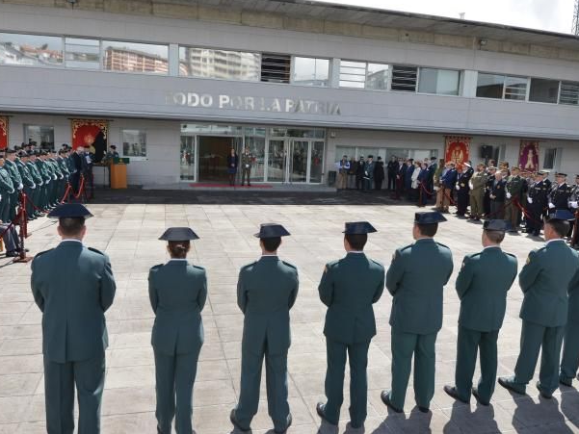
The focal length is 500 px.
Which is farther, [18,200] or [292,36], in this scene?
[292,36]

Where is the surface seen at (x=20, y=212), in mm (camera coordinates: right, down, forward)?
(-5616, -104, 10152)

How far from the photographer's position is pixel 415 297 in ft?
15.2

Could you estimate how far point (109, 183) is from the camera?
20800mm

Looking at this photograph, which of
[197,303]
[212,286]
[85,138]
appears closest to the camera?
[197,303]

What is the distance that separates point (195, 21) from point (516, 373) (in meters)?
19.2

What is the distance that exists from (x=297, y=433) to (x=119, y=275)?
541 centimetres

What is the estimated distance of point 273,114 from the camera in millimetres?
21924

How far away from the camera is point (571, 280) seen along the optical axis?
17.2 ft

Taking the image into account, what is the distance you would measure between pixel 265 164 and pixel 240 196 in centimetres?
403

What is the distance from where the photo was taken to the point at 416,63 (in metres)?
23.6

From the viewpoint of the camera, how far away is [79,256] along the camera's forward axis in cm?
371

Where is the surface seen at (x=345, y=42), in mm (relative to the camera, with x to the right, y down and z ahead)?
(2499, -7893, 22625)

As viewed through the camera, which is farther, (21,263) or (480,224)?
(480,224)

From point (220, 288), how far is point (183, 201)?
409 inches

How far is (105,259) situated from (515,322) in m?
6.23

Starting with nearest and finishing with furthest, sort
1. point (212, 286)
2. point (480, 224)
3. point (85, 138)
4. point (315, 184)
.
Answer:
point (212, 286) → point (480, 224) → point (85, 138) → point (315, 184)

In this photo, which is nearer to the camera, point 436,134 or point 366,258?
point 366,258

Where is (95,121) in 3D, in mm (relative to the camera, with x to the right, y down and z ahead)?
(-8105, -3991, 20452)

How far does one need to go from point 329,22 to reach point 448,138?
8.22 meters

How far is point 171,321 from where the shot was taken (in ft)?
13.0

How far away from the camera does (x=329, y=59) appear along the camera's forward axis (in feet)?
74.0

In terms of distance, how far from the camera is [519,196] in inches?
600
